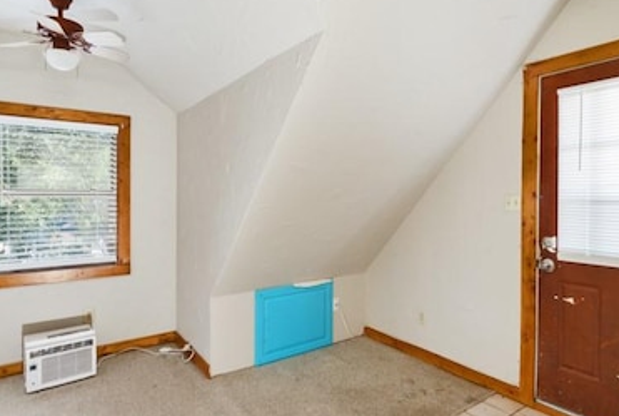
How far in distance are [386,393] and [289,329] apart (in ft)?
3.24

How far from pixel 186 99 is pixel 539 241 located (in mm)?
2804

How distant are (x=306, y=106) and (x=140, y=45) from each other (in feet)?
5.20

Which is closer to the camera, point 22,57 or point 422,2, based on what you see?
point 422,2

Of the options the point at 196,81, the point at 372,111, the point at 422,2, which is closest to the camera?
the point at 422,2

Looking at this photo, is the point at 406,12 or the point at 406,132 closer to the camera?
the point at 406,12

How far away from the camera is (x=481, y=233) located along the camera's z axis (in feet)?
9.22

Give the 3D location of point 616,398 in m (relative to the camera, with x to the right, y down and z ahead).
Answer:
(1.71, 1.06, 2.11)

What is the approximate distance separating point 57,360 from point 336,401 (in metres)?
1.97

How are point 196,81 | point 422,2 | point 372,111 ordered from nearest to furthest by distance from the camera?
point 422,2
point 372,111
point 196,81

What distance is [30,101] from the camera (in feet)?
10.5

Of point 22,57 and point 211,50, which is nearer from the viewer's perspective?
point 211,50

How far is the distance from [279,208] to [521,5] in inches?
70.5

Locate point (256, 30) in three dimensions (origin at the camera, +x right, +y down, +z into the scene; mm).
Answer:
(-262, -896, 2135)

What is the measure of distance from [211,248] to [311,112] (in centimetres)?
141

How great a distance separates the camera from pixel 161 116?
146 inches

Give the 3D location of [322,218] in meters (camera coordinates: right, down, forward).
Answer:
(0.11, 0.08, 2.89)

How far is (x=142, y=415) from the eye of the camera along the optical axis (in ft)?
8.24

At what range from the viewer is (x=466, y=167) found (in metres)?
2.92

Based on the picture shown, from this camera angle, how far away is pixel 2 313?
3.09 metres

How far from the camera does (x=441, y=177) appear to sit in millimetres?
3110

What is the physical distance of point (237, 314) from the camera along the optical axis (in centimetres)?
316

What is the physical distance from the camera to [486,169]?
2.77 metres
